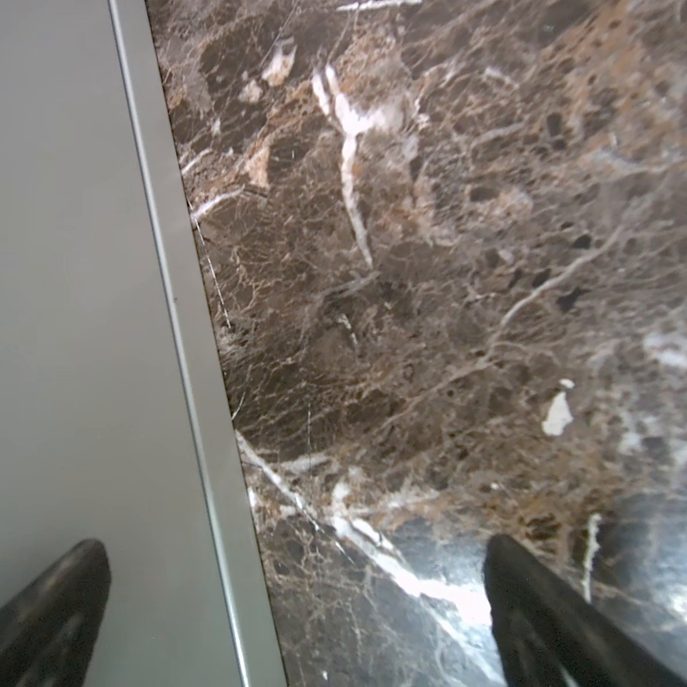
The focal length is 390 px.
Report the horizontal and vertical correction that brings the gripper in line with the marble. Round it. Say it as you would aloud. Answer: right: seven centimetres; up: seven centimetres
